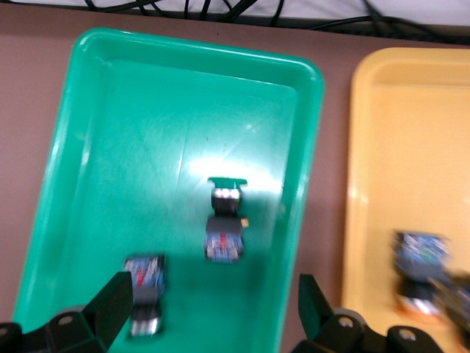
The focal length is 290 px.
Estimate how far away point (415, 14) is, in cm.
29.3
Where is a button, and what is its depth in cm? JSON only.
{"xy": [420, 276], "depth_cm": 25.2}
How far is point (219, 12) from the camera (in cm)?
29.9
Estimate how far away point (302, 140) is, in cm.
27.2
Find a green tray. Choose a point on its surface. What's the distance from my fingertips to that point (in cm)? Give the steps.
Where the fingertips would meet: pixel (218, 281), depth ≈ 16.4 cm
Green tray: pixel (184, 110), depth ≈ 29.6 cm
Ahead = object depth − fingertip depth = 29.6 − 16.4 = 13.2 cm
Right of the fingertips ≈ -4.4 cm
Down from the fingertips ≈ -12.9 cm
Total distance = √(ahead² + right² + down²) = √(13.2² + (-4.4)² + (-12.9)²) = 19.0 cm
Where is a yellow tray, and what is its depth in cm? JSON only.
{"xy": [411, 147], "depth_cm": 28.3}
